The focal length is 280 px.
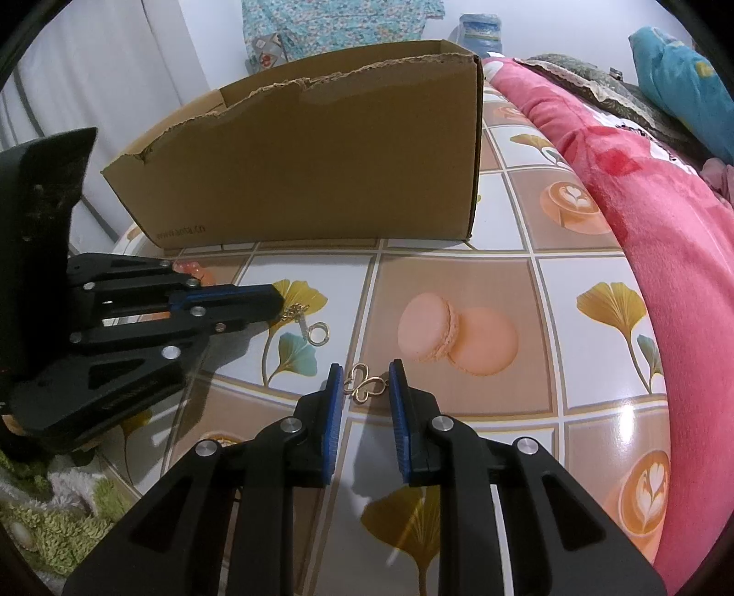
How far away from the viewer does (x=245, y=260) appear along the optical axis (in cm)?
19.7

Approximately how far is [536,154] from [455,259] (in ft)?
0.513

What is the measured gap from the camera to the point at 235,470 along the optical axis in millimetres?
63

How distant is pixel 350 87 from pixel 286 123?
0.039m

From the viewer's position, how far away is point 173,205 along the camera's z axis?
7.06 inches

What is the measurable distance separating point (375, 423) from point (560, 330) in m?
0.100

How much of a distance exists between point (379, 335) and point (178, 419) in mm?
129

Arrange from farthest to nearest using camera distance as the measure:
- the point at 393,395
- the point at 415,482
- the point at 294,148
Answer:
1. the point at 294,148
2. the point at 393,395
3. the point at 415,482

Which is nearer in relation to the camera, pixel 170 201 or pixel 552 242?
pixel 552 242

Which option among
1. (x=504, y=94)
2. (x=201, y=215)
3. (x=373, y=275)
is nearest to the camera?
(x=373, y=275)

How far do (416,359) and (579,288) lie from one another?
0.101 m

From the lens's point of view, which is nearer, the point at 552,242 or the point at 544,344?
the point at 544,344

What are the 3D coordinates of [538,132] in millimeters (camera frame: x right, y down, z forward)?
(194, -188, 224)

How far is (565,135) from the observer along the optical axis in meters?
0.208

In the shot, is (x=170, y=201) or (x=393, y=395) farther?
(x=170, y=201)

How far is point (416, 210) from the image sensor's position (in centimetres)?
15.5

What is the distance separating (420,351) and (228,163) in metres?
0.155

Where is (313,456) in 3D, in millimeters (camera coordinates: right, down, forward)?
(-14, 43, 71)

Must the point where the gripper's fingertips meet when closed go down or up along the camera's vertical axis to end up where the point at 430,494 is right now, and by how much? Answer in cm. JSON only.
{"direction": "down", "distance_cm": 4.1}

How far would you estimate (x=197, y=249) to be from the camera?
0.222m

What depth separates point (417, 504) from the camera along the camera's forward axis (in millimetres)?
91

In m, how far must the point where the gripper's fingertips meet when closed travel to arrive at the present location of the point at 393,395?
0.032

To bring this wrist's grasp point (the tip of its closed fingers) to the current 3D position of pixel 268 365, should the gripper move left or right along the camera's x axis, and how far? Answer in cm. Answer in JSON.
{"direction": "left", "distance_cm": 5.2}

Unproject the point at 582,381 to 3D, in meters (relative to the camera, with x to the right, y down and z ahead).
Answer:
(0.098, 0.035, 0.094)

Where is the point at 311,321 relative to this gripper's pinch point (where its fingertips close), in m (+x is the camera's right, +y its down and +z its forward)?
(-0.030, -0.027, 0.025)

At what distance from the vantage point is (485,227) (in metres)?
0.170

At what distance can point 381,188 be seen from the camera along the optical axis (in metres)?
0.147
